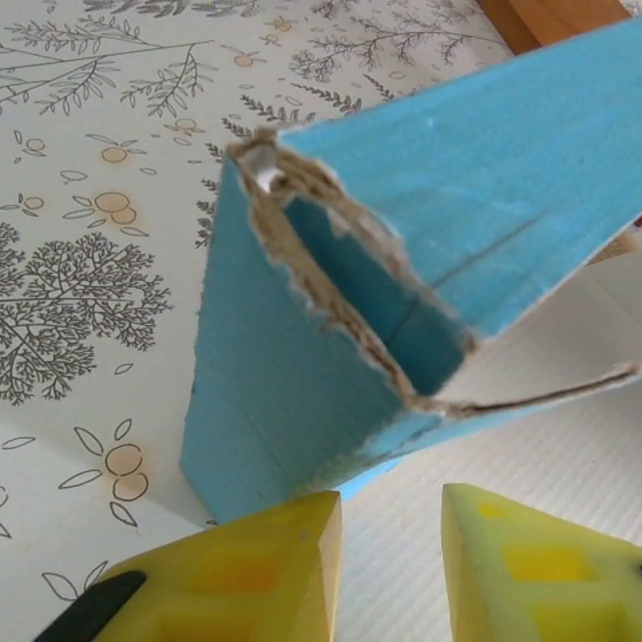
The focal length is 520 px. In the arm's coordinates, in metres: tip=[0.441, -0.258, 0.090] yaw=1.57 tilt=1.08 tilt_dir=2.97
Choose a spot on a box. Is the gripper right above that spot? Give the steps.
Box: pixel (524, 174)
Where the gripper would land: (319, 575)
Offset right in the image: about -0.003 m
Offset up in the image: about 0.021 m
Image right, in the arm's axes = (cos(yaw), sin(yaw)) = (cos(1.57), sin(1.57)) = (0.001, 1.000)
Image up, in the arm's axes = (-sin(yaw), cos(yaw)) = (-1.000, 0.001)
Move = offset right * image right + offset up * image up = -0.003 * (0.001, 1.000) + 0.021 * (-1.000, 0.001) = (-0.021, -0.003) m
Target = tip + move = (0.441, -0.258) + (-0.021, -0.003) = (0.420, -0.261) m
Length of the move = sqrt((-0.021)^2 + (-0.003)^2) = 0.021 m
Lined up (within 0.02 m)? 0.021 >= 0.02, so no
